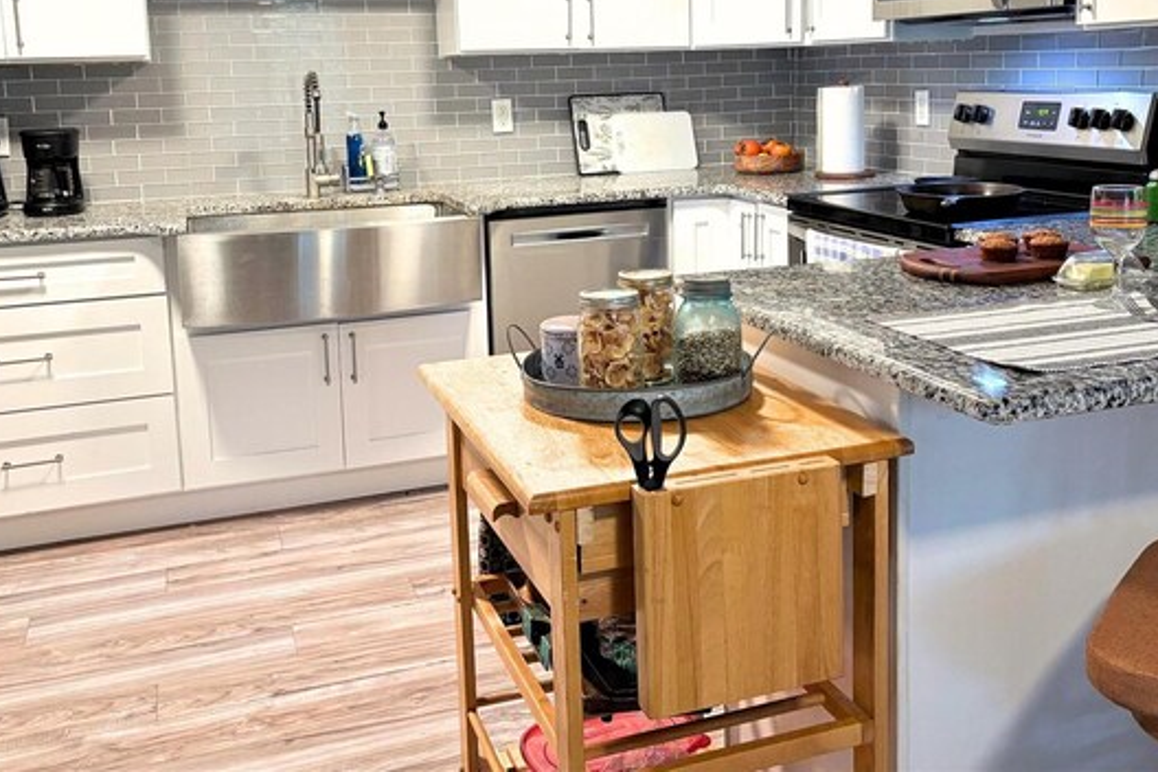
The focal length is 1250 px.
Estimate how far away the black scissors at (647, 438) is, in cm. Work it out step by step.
Opposite edges: (656, 396), (656, 491)
Actual size across the view ≈ 10.8 cm
Size in the image = 491 − 396 = 95 px
Depth = focal length × actual size ÷ size in the image = 1250 × 10.8 ÷ 95 = 142.1 cm
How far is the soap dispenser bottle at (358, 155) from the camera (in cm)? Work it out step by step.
Opposite edges: (354, 114), (357, 189)
Actual size across the view ≈ 25.1 cm
Size in the image = √((357 − 354)² + (189 − 114)²) = 75 px
Depth = focal length × actual size ÷ size in the image = 1250 × 25.1 ÷ 75 = 418.3 cm
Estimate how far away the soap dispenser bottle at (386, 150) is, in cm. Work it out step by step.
Opposite edges: (380, 110), (386, 190)
Actual size across the view ≈ 27.3 cm
Size in the image = √((386 − 380)² + (190 − 110)²) = 80 px
Depth = focal length × actual size ÷ size in the image = 1250 × 27.3 ÷ 80 = 426.6 cm
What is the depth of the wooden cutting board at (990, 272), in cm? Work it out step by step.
Opposite edges: (898, 260), (1058, 271)
Actual size across the view ≈ 27.2 cm
Size in the image = √((1058 − 898)² + (271 − 260)²) = 160 px
Depth = focal length × actual size ÷ size in the image = 1250 × 27.2 ÷ 160 = 212.5 cm
